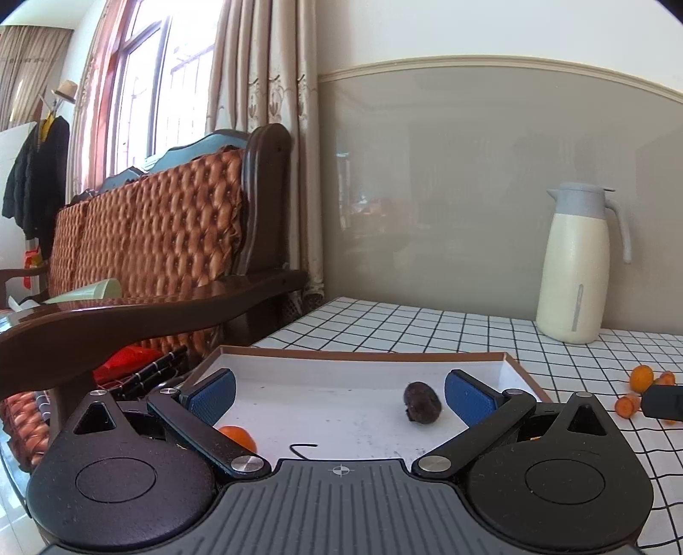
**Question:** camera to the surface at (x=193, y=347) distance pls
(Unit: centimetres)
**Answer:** Approximately 62 centimetres.

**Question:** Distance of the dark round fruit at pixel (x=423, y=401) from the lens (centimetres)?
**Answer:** Estimated at 27 centimetres.

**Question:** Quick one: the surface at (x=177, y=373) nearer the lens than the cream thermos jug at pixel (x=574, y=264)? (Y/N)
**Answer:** N

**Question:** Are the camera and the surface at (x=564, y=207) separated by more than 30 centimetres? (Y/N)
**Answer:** Y

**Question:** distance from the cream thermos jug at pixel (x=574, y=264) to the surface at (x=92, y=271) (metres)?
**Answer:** I get 1.36 metres.

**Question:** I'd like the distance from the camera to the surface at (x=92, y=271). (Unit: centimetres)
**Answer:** 89 centimetres, roughly.

